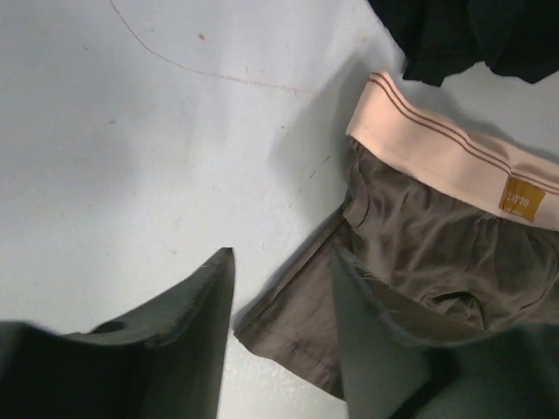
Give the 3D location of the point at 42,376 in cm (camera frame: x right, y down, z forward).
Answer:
(-2.5, 1.7, 3.9)

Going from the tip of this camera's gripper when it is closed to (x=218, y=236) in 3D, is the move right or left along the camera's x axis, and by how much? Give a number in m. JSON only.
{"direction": "left", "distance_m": 0.032}

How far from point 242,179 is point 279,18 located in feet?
0.241

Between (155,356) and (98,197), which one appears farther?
(98,197)

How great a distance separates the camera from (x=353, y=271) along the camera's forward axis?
0.112 m

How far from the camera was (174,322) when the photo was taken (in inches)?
3.06

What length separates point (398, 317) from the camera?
0.079 m

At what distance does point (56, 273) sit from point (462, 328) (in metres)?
0.167

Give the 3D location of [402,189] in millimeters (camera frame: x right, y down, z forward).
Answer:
(66, -11, 202)

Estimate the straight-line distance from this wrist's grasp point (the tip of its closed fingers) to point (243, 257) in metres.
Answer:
0.057

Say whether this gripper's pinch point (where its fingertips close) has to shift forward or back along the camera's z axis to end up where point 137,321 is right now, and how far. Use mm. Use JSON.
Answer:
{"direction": "back", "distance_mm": 71}

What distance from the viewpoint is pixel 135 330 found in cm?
7.2

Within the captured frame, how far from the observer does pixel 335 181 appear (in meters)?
0.205

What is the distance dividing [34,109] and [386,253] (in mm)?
189

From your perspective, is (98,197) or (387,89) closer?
(98,197)

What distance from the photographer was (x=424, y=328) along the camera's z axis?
0.071m

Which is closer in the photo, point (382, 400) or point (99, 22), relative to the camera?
point (382, 400)

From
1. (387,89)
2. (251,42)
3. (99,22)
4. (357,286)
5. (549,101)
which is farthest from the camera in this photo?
(549,101)

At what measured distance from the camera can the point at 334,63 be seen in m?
0.178

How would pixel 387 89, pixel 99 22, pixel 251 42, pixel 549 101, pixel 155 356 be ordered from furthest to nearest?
pixel 549 101, pixel 387 89, pixel 251 42, pixel 99 22, pixel 155 356

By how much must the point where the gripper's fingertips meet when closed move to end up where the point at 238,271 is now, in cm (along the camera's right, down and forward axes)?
(-2.3, 1.4, 5.5)

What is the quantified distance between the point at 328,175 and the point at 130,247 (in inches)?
4.16

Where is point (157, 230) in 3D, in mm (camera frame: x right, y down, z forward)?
(-57, 10, 178)

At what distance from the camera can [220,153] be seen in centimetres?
17.5

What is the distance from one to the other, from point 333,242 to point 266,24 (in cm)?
11.9

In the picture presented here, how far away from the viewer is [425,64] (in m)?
0.184

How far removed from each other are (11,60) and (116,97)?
0.115 feet
